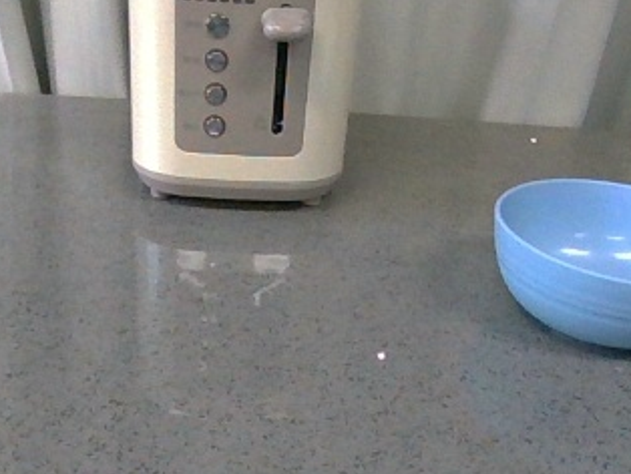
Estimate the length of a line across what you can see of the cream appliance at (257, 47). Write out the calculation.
Physical size: about 14.1 cm
Endpoints: (131, 43), (354, 51)
Size in pixels = sqrt((354 - 131)^2 + (51 - 43)^2) = 223 px
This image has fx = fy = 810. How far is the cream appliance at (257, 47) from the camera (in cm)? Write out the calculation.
Depth = focal length * physical size / size in pixels = 810 * 14.1 / 223 = 51.2 cm
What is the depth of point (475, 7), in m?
0.740
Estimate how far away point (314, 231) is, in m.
0.536
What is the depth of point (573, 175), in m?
0.661
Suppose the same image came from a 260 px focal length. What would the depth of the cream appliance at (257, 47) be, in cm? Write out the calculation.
Depth = focal length * physical size / size in pixels = 260 * 14.1 / 223 = 16.4 cm
